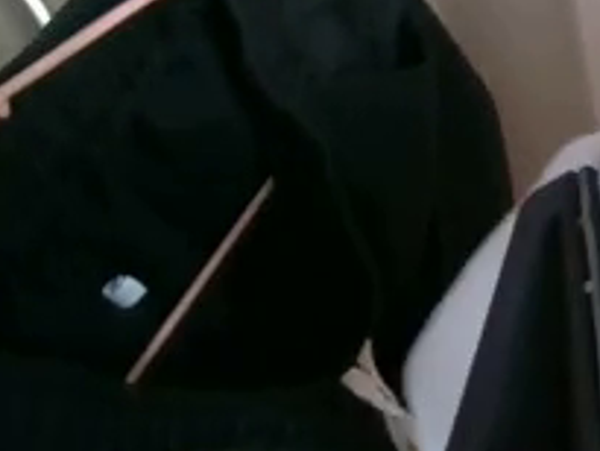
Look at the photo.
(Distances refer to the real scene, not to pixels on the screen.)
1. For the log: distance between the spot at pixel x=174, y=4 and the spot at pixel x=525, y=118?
Estimated: 0.519 metres.
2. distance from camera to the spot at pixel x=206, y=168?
About 0.448 metres from the camera.
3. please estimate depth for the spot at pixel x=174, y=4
Maybe 0.411 metres.
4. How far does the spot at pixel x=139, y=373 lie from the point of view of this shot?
0.434 metres, roughly.
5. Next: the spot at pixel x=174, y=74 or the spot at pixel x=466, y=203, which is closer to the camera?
Closer: the spot at pixel x=174, y=74
